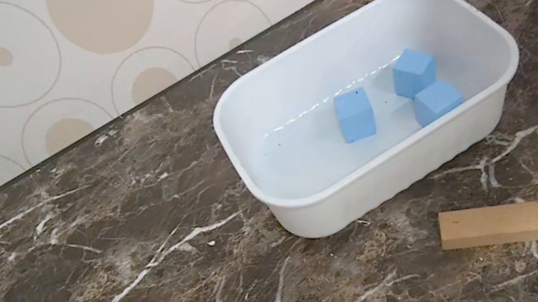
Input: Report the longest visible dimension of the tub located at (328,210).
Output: It measures roughly 25.4 centimetres.
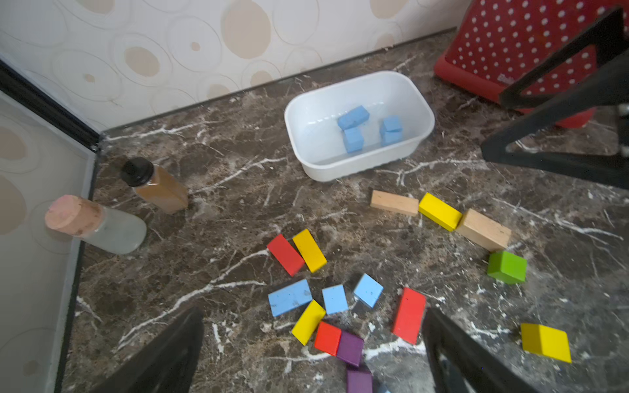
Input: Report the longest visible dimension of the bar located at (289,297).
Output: It measures roughly 6.0 centimetres.
